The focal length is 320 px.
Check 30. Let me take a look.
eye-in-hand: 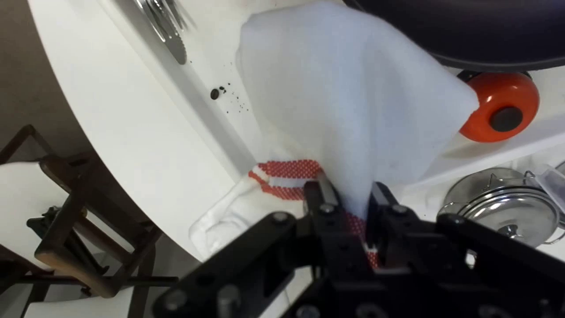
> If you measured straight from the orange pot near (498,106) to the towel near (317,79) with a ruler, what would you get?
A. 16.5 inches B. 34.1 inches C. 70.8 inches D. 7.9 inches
D
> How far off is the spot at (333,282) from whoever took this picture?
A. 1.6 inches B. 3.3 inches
B
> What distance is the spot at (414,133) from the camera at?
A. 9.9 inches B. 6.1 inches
B
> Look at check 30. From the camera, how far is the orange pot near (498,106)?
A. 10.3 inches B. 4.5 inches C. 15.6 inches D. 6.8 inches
A
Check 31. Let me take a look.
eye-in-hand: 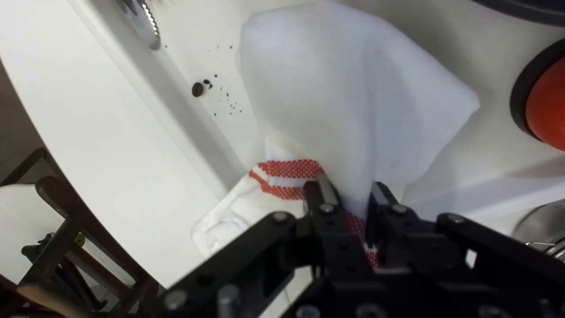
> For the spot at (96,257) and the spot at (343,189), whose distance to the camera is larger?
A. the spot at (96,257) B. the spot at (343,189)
A
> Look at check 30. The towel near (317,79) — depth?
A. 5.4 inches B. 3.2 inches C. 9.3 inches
A
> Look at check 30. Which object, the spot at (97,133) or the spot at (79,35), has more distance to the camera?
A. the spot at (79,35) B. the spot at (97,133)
B
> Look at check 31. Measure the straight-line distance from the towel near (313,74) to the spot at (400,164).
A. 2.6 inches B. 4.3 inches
A
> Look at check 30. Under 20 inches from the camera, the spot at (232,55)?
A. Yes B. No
A
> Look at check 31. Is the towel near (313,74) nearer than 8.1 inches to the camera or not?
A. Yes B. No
A
